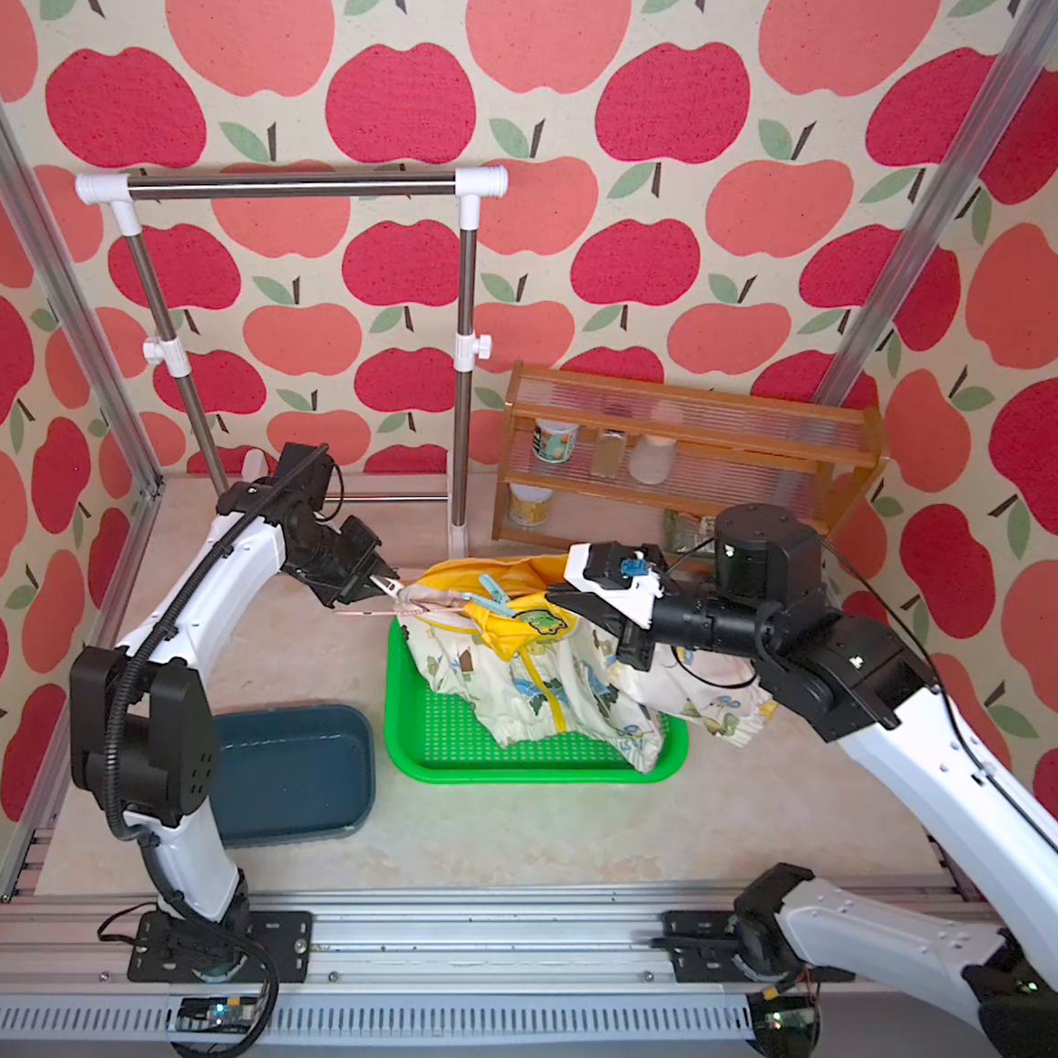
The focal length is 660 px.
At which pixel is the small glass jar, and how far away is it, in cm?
(609, 441), 97.0 cm
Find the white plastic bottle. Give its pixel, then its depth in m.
(650, 456), 1.004 m
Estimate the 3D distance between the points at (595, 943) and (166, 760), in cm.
57.0
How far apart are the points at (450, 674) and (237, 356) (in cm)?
61.7
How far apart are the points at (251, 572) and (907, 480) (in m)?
0.936
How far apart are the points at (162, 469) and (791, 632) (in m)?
1.118
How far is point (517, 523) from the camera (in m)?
1.145
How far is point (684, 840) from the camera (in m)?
0.832
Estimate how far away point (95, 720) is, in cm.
48.0
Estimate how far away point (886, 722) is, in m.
0.438
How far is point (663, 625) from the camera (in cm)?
55.5
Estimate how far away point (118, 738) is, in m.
0.438
